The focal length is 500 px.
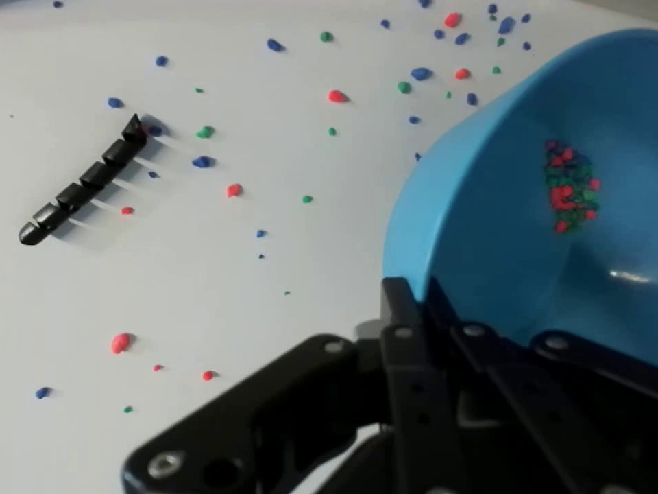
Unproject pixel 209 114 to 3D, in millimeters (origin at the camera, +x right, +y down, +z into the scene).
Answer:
(-57, -62, 237)

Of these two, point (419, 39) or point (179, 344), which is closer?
point (419, 39)

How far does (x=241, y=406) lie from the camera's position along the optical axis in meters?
0.10

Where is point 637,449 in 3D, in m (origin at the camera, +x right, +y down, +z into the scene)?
(0.063, 0.042, 0.104)

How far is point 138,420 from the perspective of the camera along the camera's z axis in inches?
11.56

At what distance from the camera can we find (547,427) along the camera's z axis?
0.09 m

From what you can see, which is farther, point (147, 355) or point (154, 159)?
point (147, 355)

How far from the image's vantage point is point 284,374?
109 mm

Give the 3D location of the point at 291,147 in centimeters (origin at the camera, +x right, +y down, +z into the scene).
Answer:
(-1.9, -5.0, 25.3)

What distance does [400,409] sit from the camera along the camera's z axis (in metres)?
0.09

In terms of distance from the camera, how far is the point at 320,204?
26.9 centimetres

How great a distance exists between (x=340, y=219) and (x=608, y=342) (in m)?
0.14

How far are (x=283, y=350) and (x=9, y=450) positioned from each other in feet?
0.53

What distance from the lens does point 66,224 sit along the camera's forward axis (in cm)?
24.0

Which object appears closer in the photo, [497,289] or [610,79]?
[610,79]

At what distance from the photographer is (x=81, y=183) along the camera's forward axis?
23.4cm

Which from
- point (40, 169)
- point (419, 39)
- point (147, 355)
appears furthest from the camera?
point (147, 355)

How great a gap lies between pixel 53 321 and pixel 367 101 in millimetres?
196

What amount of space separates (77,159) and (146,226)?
43mm

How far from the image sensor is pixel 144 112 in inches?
9.04

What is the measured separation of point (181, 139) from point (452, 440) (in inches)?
7.79

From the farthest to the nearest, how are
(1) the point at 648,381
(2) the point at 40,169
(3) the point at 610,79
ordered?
(2) the point at 40,169 > (3) the point at 610,79 > (1) the point at 648,381

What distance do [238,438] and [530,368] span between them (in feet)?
0.20
